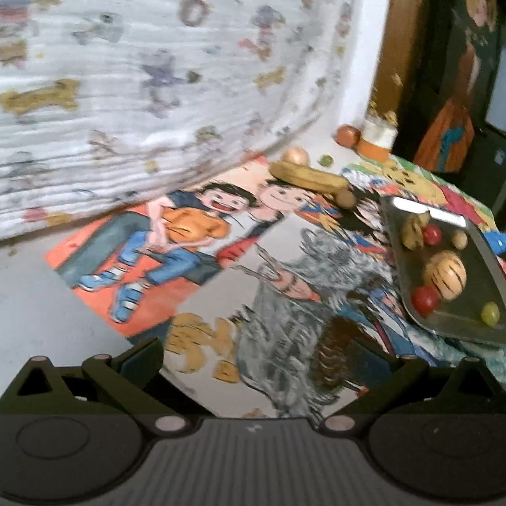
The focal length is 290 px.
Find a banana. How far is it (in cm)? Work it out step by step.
Pixel: (313, 180)
Endpoints: (269, 167), (345, 189)
Span in pixels = √((345 - 269)² + (189 - 167)²) = 79 px
Actual span ≈ 12.4 cm
Depth = focal length · actual span / span in pixels = 290 · 12.4 / 79 = 45.5 cm
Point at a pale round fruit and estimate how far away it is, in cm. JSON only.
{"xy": [445, 273], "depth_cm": 24.9}
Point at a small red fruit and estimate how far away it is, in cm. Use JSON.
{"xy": [426, 297], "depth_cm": 24.7}
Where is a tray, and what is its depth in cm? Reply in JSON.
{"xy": [456, 318], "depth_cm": 25.9}
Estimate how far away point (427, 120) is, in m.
0.788
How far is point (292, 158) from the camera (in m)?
0.444
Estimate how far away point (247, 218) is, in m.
0.344
